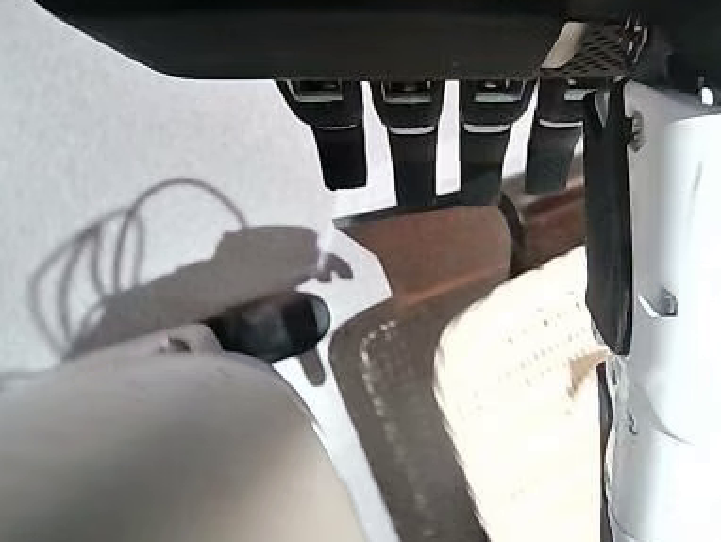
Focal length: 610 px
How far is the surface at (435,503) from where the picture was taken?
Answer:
About 25.5 inches.
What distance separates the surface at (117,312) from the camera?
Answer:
Its depth is about 23.3 inches.
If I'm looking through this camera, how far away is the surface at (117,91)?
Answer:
Maybe 22.9 inches.
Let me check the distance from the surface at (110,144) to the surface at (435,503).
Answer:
Best guess: 18.4 inches.
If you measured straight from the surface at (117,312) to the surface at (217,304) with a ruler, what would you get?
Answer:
My estimate is 3.3 inches.
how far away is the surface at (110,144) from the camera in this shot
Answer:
The surface at (110,144) sits about 23.0 inches away.
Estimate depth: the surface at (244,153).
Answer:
23.7 inches or so.
